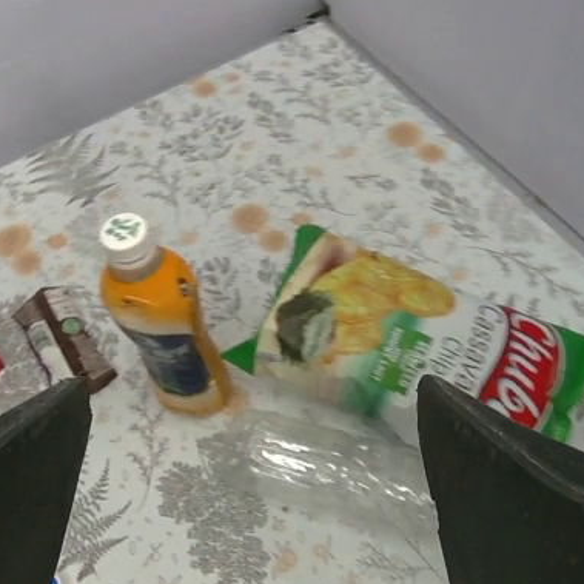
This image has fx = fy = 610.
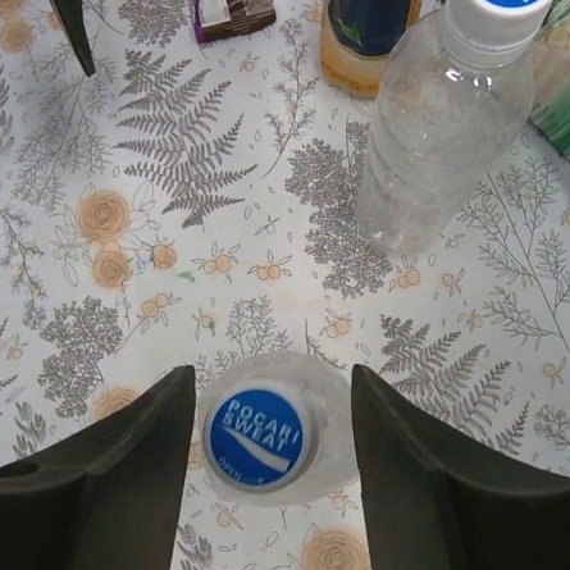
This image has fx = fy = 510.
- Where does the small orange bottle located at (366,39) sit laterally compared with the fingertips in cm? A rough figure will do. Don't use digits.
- Right: six centimetres
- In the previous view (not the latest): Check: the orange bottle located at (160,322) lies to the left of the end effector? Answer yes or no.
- Yes
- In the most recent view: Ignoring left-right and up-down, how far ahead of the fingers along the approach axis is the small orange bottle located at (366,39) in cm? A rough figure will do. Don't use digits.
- Twenty-five centimetres
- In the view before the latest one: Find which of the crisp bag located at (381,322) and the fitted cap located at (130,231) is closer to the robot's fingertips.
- The fitted cap
